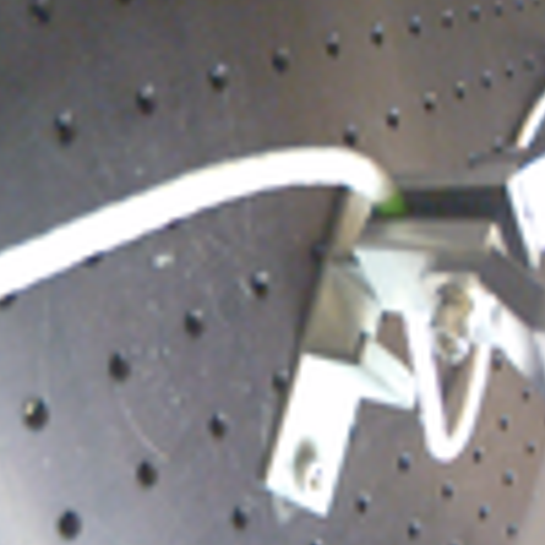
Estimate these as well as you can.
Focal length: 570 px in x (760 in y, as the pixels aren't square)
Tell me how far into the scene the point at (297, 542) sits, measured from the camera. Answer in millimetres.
185 millimetres
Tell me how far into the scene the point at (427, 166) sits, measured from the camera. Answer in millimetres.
226 millimetres
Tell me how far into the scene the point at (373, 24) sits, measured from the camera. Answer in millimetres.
206 millimetres
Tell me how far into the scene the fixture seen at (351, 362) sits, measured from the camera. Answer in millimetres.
166 millimetres
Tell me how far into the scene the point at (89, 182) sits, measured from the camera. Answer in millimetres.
142 millimetres
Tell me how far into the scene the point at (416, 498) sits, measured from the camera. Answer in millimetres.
224 millimetres
